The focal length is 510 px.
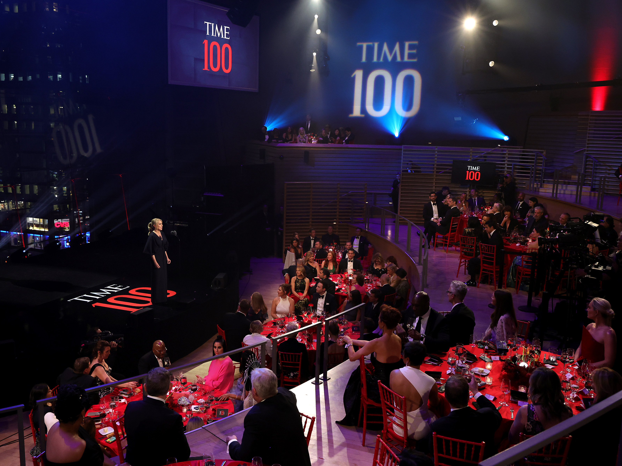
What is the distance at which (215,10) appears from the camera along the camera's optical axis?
15108 mm

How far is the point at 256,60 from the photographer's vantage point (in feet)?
55.3

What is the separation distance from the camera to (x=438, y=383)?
4304 millimetres

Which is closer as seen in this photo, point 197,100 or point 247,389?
point 247,389

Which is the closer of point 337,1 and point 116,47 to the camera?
point 116,47

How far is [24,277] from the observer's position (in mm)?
9967

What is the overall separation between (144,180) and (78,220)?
305 cm

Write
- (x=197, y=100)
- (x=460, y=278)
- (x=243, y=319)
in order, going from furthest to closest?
1. (x=197, y=100)
2. (x=460, y=278)
3. (x=243, y=319)

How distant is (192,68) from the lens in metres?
14.6

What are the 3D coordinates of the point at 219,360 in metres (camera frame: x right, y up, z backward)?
(-1.02, -1.41, -5.59)

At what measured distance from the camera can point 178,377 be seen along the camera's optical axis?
5246 mm

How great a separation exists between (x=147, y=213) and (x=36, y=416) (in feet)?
41.3

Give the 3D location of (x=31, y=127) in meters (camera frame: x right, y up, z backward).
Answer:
(-7.01, 2.65, -12.52)

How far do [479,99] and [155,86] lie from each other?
1094 cm

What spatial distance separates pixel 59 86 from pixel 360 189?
9.49m

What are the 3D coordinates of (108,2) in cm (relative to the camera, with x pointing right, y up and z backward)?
(-573, 650, -1416)

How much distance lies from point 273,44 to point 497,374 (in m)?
17.6

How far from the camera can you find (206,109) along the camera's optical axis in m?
17.9

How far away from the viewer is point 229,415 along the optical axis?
4686 millimetres

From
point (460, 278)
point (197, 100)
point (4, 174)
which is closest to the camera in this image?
point (460, 278)

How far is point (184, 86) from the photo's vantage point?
16.9m

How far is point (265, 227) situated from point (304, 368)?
10548 mm
